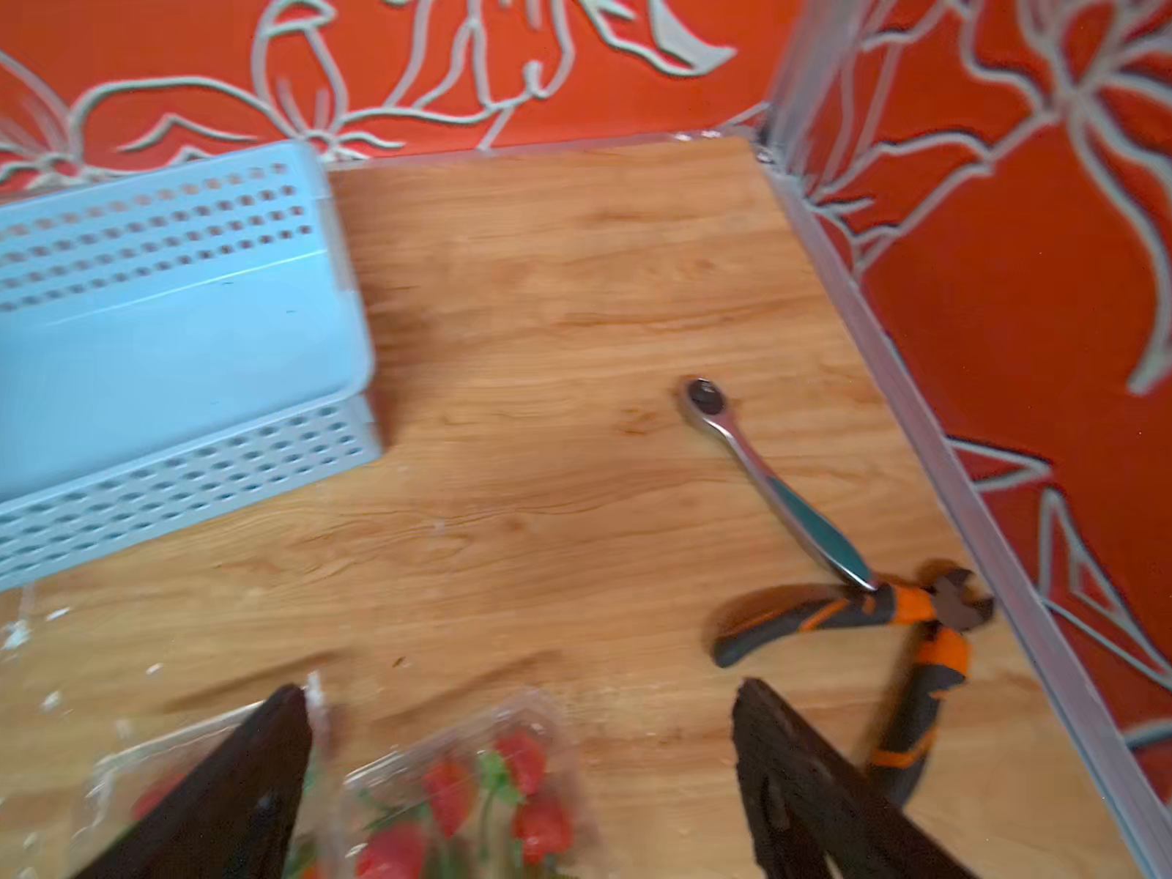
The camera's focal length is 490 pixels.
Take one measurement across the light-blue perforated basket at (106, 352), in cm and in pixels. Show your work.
Physical span: about 23.2 cm
Opposite edges: (39, 198), (119, 549)
Span in pixels = sqrt((119 - 39)^2 + (549 - 198)^2) = 360 px
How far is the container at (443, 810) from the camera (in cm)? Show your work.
Physical span: about 11.4 cm
Opposite edges: (343, 784), (581, 784)
Span in pixels = 581 - 343 = 238 px
Distance from the camera = focal length * physical span / span in pixels = 490 * 11.4 / 238 = 23.5 cm
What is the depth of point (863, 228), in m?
0.409
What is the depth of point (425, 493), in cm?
31.0
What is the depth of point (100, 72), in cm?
42.8
